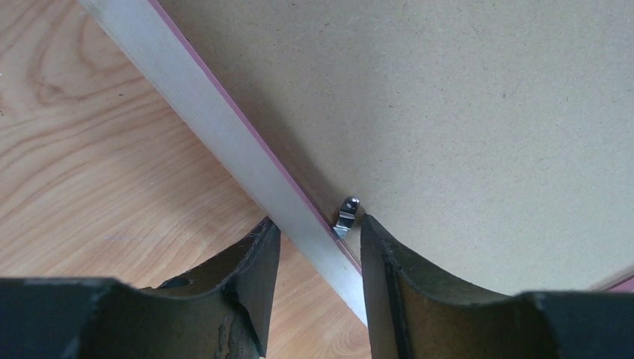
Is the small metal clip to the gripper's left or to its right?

right

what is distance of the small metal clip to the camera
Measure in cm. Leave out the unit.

14.6

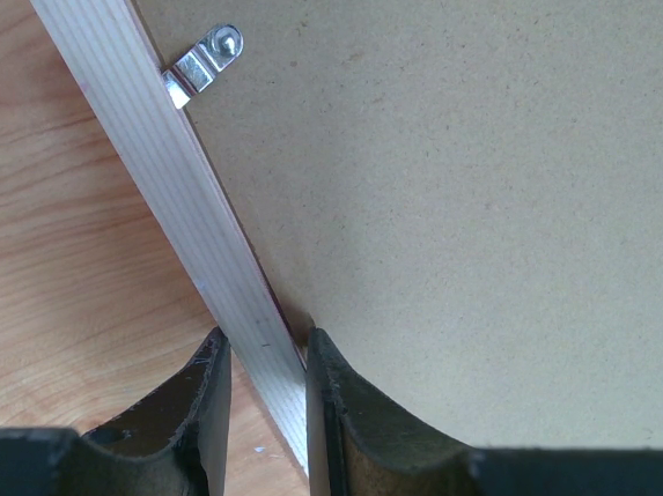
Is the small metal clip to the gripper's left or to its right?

left

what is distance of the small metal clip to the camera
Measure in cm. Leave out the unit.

11.2

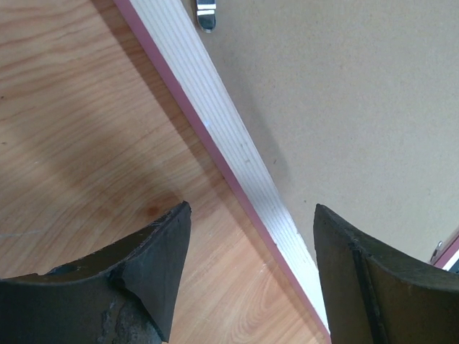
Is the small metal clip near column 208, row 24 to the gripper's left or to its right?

left

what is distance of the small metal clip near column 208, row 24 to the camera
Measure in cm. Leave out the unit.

12.6

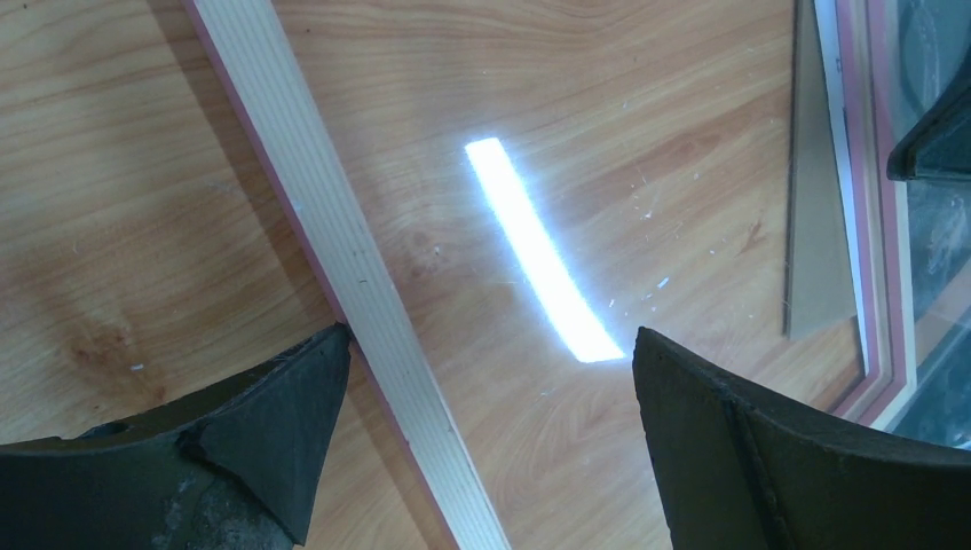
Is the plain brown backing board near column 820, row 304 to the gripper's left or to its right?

right

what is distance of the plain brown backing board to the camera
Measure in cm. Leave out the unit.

31.2

